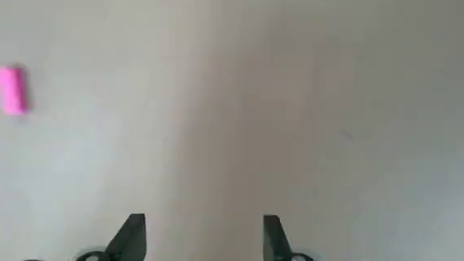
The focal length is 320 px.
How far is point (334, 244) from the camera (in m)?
0.28
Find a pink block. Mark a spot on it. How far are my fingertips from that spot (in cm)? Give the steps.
Where the fingertips would meet: at (205, 227), depth ≈ 15.6 cm
Pink block: at (9, 78), depth ≈ 25.8 cm
Ahead = object depth - fingertip depth = 25.8 - 15.6 = 10.2 cm
Right of the fingertips ≈ -16.6 cm
Down from the fingertips ≈ -8.8 cm
Straight-line distance = √(ahead² + right² + down²) = √(10.2² + (-16.6)² + (-8.8)²) = 21.4 cm
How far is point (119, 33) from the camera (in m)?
0.26
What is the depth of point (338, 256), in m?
0.28
